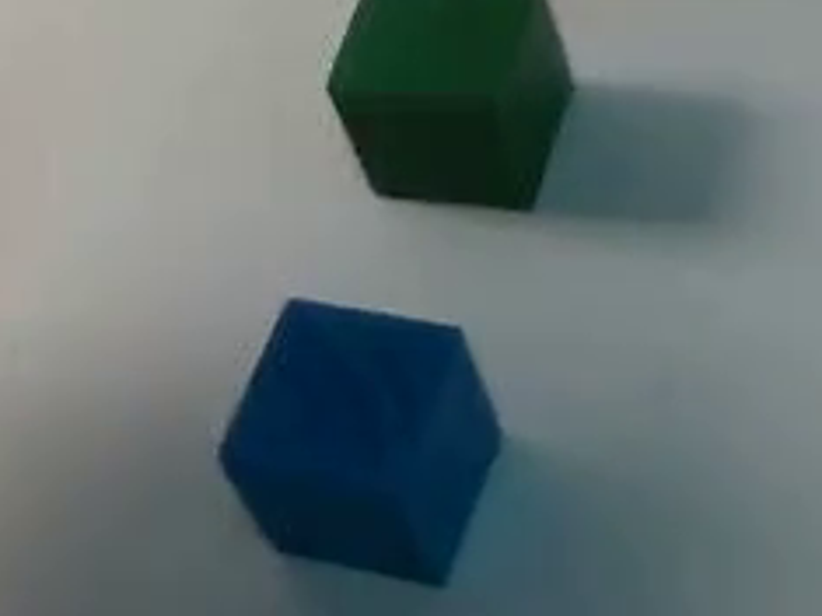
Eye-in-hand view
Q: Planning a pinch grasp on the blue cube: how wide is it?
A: 6.6 centimetres.
